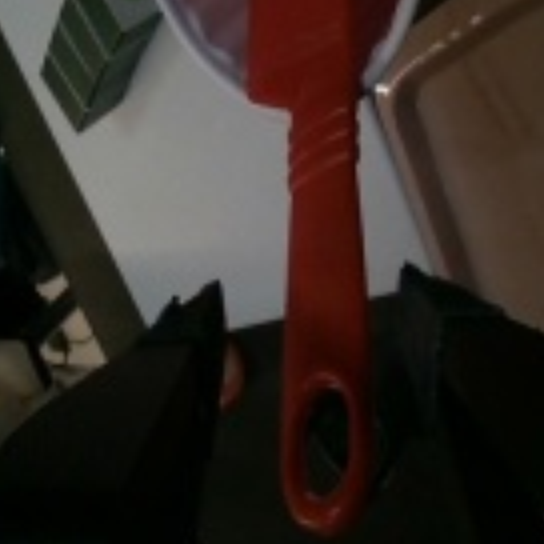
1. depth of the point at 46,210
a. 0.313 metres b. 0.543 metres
b.
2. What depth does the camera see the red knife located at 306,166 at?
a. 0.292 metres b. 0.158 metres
b.
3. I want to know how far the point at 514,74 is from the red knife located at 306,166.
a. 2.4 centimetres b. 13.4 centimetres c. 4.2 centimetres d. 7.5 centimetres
b.
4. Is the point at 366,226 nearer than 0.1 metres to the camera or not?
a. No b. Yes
a.
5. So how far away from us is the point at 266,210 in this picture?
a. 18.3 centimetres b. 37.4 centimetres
b.
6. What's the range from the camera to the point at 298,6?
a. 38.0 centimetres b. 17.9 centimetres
b.
